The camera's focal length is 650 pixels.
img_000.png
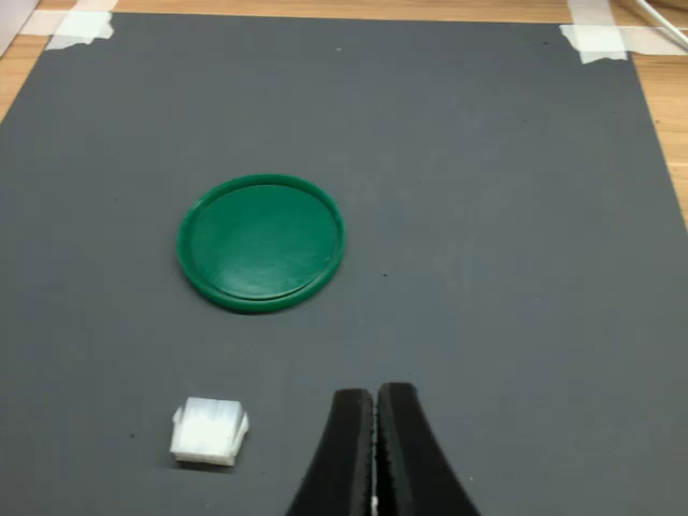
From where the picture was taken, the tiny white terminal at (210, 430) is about 0.266 m away.
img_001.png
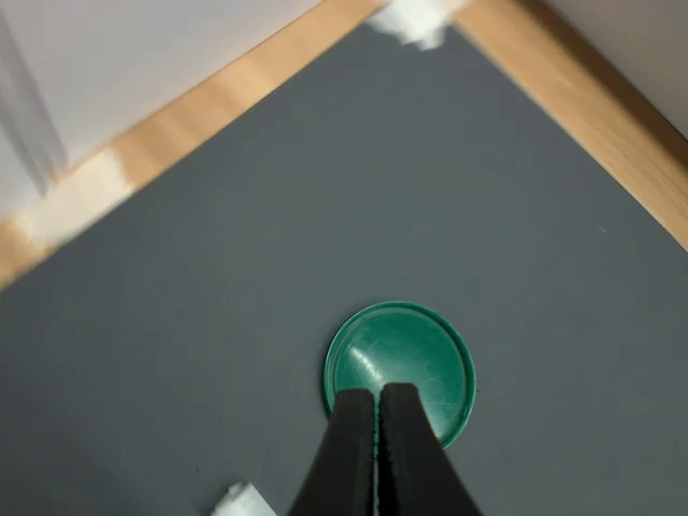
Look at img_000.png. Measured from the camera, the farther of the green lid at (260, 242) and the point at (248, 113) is the point at (248, 113).
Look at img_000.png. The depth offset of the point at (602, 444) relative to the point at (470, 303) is -0.044 m.
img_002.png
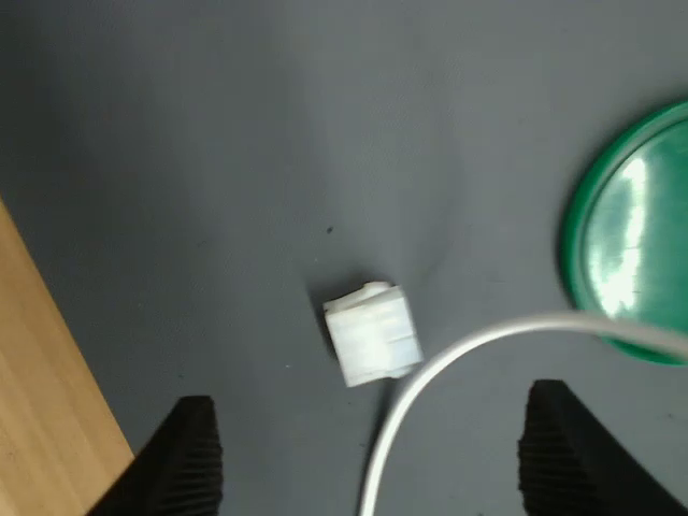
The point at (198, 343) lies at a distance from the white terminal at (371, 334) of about 0.052 m.
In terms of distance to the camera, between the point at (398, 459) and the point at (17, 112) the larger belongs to the point at (17, 112).
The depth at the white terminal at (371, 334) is 0.189 m.
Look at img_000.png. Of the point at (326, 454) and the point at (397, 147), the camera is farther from the point at (397, 147).
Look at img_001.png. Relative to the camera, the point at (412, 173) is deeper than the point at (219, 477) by 0.075 m.
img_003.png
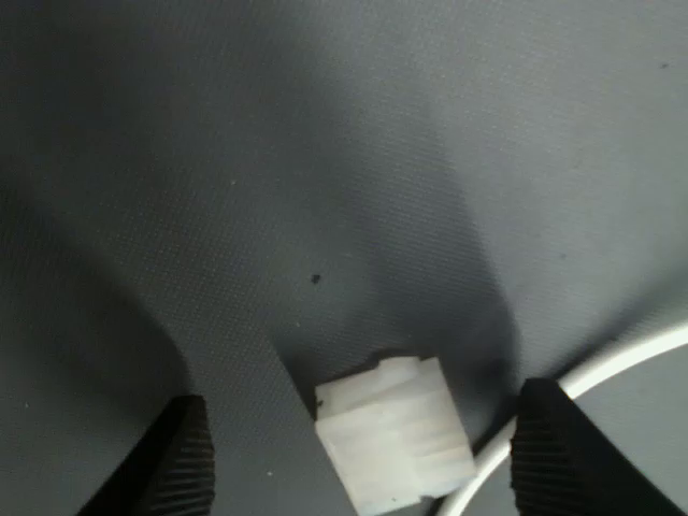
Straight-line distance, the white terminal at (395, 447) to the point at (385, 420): 0.006 m.
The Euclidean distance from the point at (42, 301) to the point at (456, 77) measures 0.079 m.
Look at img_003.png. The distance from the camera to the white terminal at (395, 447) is 0.117 m.
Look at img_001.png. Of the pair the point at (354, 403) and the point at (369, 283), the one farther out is the point at (369, 283).
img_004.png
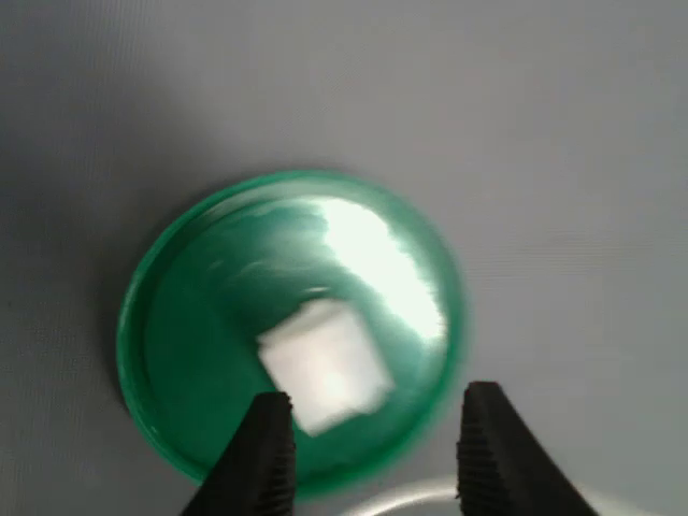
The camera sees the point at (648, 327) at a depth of 0.194 m.
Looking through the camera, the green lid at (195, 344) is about 0.172 m away.
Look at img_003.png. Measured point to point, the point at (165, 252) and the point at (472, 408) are 0.065 m apart.
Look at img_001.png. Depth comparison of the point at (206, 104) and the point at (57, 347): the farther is the point at (206, 104).
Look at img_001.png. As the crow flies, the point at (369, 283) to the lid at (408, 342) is 0.040 m.
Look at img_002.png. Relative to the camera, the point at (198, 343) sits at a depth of 0.197 m.
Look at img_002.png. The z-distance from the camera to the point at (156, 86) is 0.175 m.
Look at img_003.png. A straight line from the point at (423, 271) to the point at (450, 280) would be 0.005 m long.
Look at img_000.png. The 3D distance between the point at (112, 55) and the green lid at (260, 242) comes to 0.204 m.
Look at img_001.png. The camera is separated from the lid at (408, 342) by 0.367 m.
